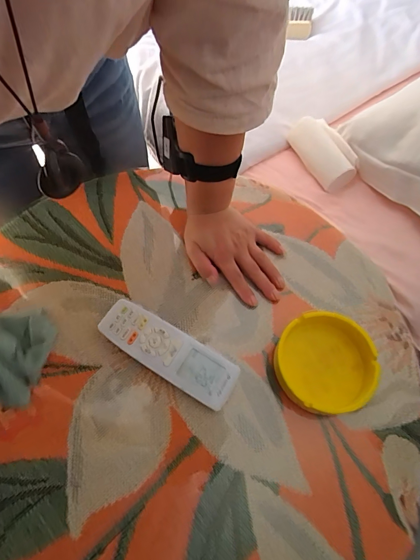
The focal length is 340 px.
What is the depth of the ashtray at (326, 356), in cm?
37.4
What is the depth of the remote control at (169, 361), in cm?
37.8
